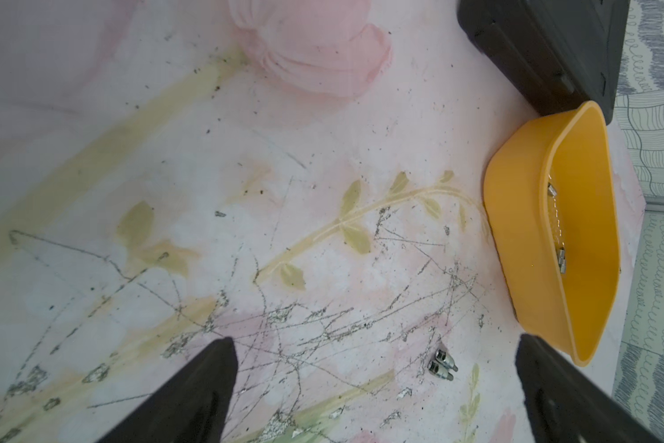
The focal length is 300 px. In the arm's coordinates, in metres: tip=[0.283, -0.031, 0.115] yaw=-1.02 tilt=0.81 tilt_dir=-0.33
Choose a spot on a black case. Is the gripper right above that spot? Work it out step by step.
Black case: pixel (541, 8)
Spot straight below the gripper: (270, 283)
Error right in the picture ≈ 0.180 m
Error up in the picture ≈ 0.176 m
Picture right, in the arm's axes = (cos(yaw), sin(yaw)) = (cos(-1.02), sin(-1.02)) = (0.523, -0.852)
Picture up, in the arm's axes = (-sin(yaw), cos(yaw)) = (0.852, 0.523)
Move = error right × picture right + error up × picture up = 0.180 × (0.523, -0.852) + 0.176 × (0.852, 0.523) = (0.244, -0.061) m
New position = tip + move = (0.283, -0.031) + (0.244, -0.061) = (0.527, -0.092) m
Distance to move = √(0.244² + (-0.061)²) = 0.252 m
Lined up (within 0.02 m)? 0.252 ≥ 0.02, so no
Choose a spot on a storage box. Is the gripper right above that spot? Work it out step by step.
Storage box: pixel (511, 225)
Spot straight below the gripper: (270, 283)
Error right in the picture ≈ 0.211 m
Error up in the picture ≈ 0.016 m
Picture right, in the arm's axes = (cos(yaw), sin(yaw)) = (cos(-1.02), sin(-1.02)) = (0.523, -0.852)
Picture up, in the arm's axes = (-sin(yaw), cos(yaw)) = (0.852, 0.523)
Move = error right × picture right + error up × picture up = 0.211 × (0.523, -0.852) + 0.016 × (0.852, 0.523) = (0.124, -0.171) m
New position = tip + move = (0.283, -0.031) + (0.124, -0.171) = (0.407, -0.202) m
Distance to move = √(0.124² + (-0.171)²) = 0.211 m
Lined up (within 0.02 m)? 0.211 ≥ 0.02, so no
